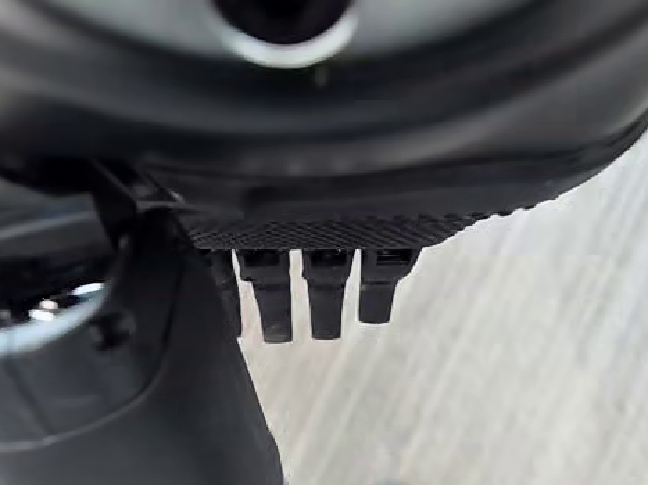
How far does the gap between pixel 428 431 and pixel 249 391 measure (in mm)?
554

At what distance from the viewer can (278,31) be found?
5.2 cm

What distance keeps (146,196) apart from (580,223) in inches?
26.06

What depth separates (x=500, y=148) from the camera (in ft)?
0.22

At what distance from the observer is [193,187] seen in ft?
0.21

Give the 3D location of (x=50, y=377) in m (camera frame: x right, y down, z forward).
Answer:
(-0.031, 0.015, 0.045)

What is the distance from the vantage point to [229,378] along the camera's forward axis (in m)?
0.07

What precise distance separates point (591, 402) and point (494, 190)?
0.58 meters

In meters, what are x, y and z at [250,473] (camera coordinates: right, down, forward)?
(-0.013, 0.041, 0.071)

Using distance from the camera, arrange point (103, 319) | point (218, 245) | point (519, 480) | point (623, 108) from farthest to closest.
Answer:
point (519, 480), point (218, 245), point (623, 108), point (103, 319)

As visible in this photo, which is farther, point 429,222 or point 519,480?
point 519,480

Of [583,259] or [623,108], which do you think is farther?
[583,259]

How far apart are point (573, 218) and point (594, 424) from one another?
277 mm

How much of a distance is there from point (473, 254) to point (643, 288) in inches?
8.24

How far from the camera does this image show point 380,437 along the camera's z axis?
572 millimetres

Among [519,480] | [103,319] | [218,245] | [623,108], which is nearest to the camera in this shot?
[103,319]

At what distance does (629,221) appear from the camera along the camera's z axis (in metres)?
0.58

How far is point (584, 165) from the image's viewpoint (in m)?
0.07

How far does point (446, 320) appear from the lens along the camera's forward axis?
2.007ft

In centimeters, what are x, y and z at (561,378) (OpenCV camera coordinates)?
(30.7, 17.8, 53.7)

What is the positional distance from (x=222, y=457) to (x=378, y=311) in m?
0.12

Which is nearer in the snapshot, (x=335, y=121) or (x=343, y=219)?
(x=335, y=121)

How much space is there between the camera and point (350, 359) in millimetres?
638
